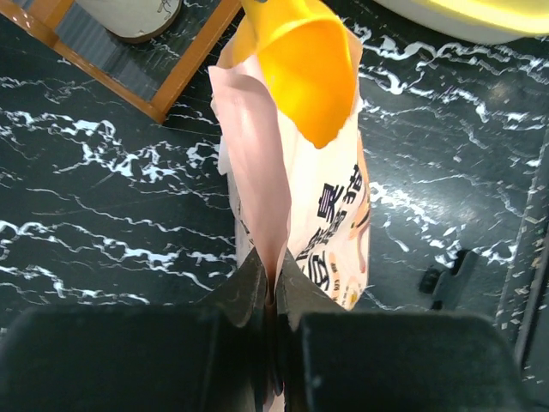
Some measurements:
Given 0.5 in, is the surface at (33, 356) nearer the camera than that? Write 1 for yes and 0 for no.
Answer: 0
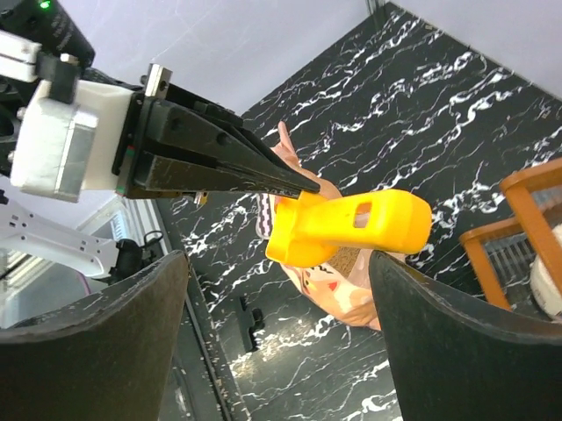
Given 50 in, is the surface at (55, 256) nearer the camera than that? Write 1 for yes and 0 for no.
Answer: 1
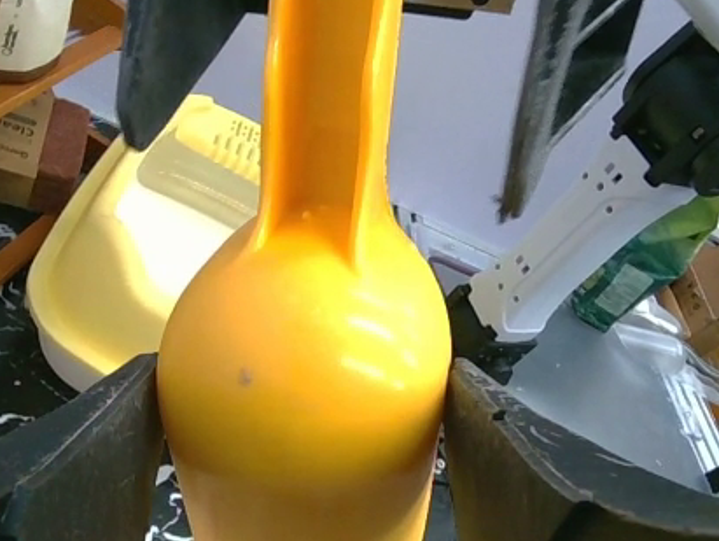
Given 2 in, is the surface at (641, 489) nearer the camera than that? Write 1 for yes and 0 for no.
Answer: 0
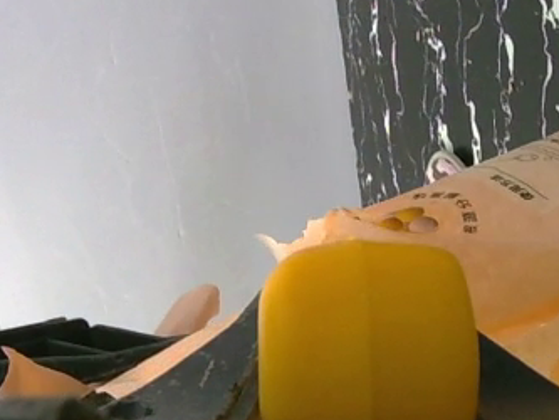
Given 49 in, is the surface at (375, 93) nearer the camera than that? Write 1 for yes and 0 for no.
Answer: 1
